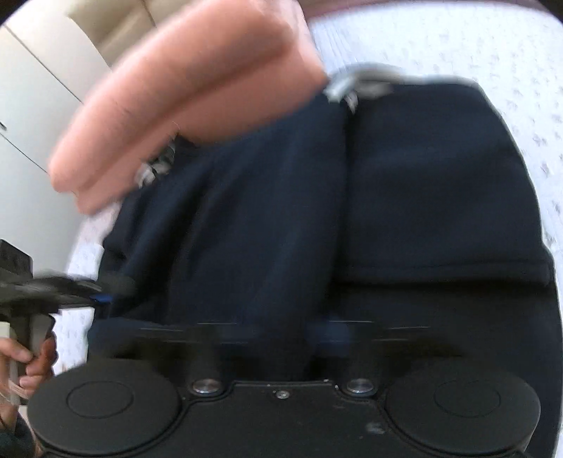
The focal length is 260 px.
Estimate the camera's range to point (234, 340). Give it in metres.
0.085 metres
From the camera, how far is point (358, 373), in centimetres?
6.3 centimetres
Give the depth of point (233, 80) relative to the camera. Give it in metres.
0.305 metres
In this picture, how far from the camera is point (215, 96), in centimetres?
32.5 centimetres
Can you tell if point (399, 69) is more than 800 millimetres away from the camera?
no
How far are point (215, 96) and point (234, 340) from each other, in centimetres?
35.5 centimetres
